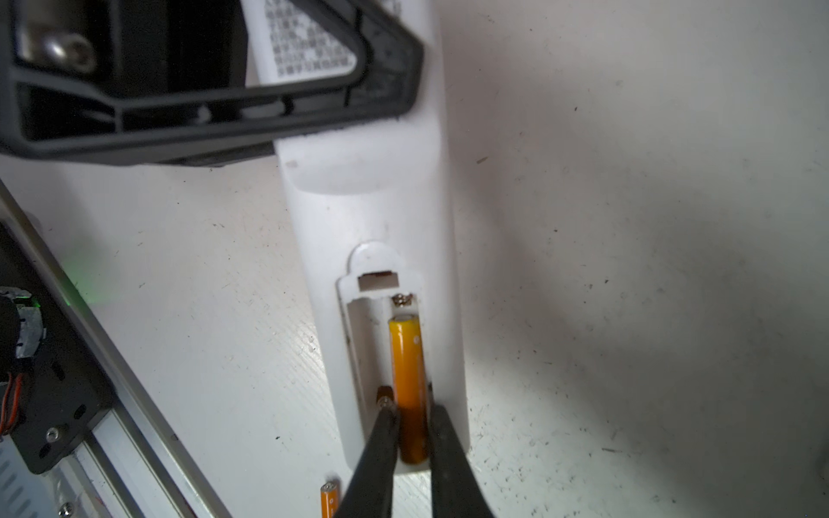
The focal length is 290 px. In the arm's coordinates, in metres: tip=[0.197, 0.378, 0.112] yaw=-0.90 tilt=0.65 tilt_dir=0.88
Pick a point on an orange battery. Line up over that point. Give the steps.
Orange battery: at (416, 450)
Where the gripper would land: (410, 420)
Gap right in the picture: about 0.002 m
Gap up in the picture: about -0.007 m
Picture right, in the arm's axes = (cos(yaw), sin(yaw)) = (cos(-0.90), sin(-0.90)) = (0.622, -0.783)
Picture up, in the arm's axes = (-sin(yaw), cos(yaw)) = (0.783, 0.622)
Move = gap right * picture right + gap up * picture up = 0.002 * (0.622, -0.783) + (-0.007) * (0.783, 0.622) = (-0.004, -0.006) m
New position = tip + move = (0.197, 0.378) + (-0.004, -0.006) = (0.193, 0.372) m
Distance to move = sqrt((-0.004)^2 + (-0.006)^2) = 0.007 m
Lined up to begin with (within 0.02 m)? 0.007 < 0.02, so yes
